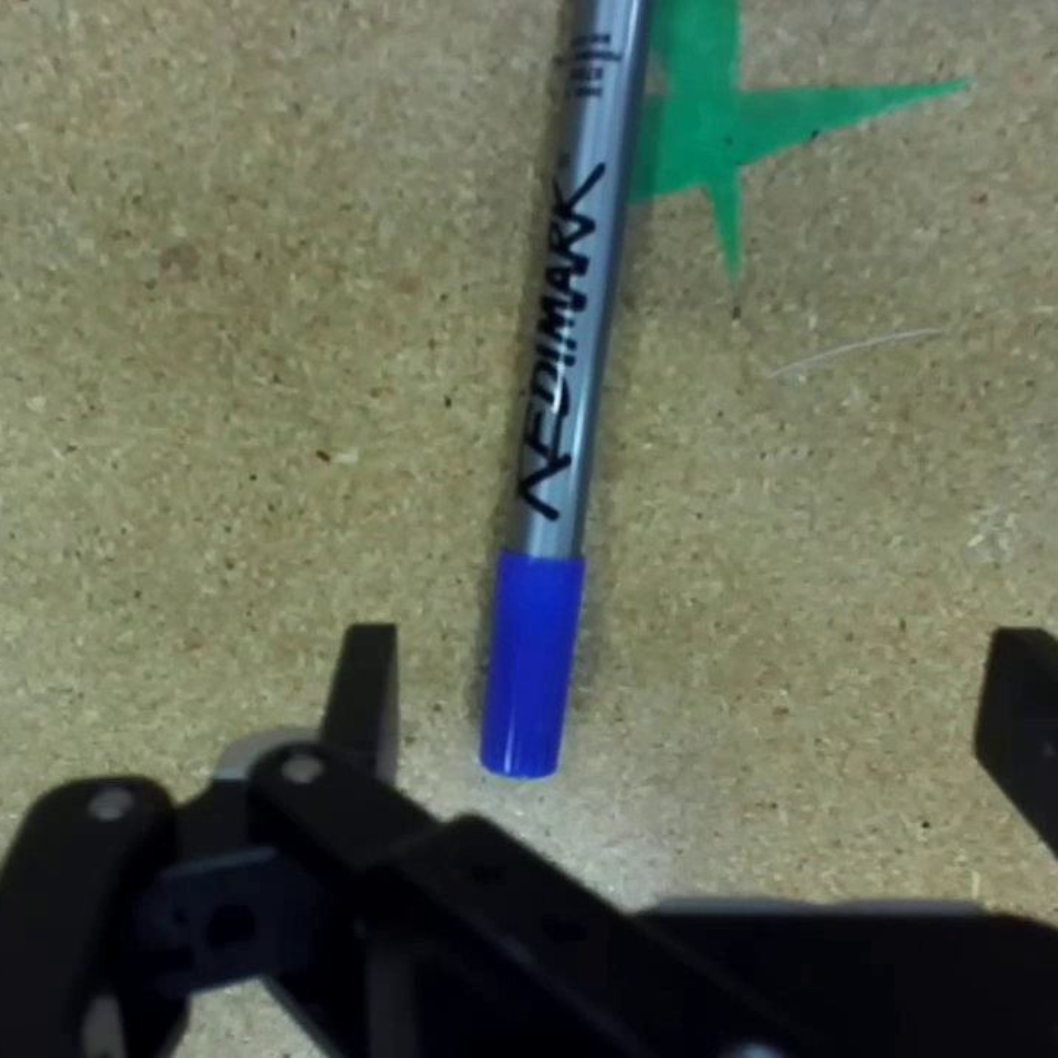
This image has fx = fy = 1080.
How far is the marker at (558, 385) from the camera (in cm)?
20.7
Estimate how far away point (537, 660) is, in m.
0.218
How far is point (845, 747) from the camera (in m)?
0.246
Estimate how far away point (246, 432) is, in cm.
22.4
